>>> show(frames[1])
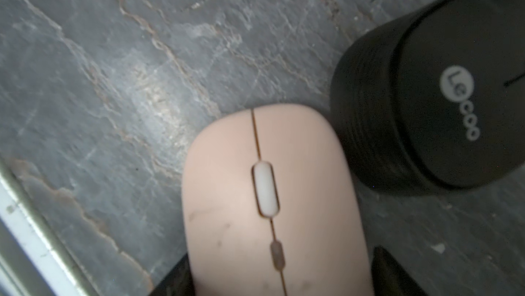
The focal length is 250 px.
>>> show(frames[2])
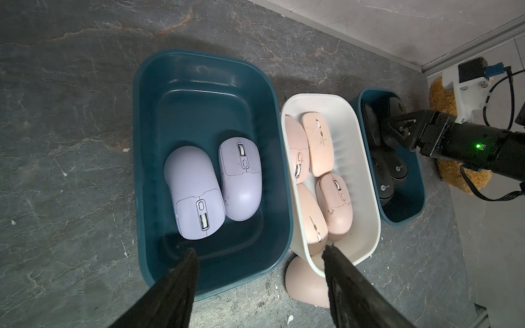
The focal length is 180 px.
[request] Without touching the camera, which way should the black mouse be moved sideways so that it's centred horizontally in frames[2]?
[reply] left
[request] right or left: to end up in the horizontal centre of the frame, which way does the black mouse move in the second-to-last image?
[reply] left
